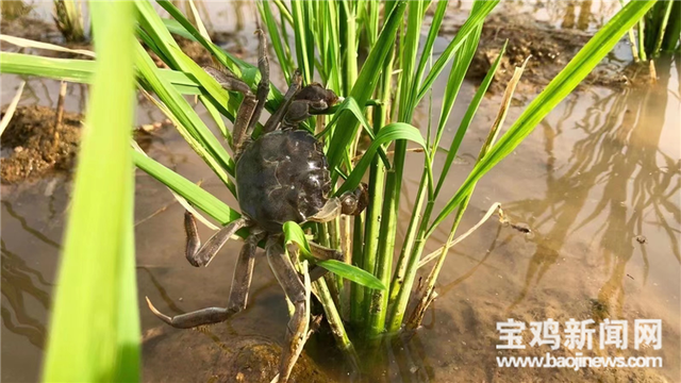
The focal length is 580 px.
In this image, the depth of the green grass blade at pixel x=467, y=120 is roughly 0.344 meters.
